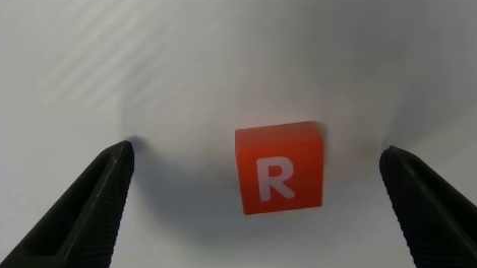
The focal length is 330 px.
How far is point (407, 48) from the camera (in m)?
0.11
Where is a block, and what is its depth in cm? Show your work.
Position in the image: (279, 149)
Edges: (238, 172), (323, 163)
Size in the image = √((323 − 238)² + (172 − 163)²) = 85 px
Actual size ≈ 2.9 cm
Distance from the camera = focal length × actual size ÷ size in the image = 330 × 2.9 ÷ 85 = 11.3 cm
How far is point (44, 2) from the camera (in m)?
0.10
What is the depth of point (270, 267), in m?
0.16
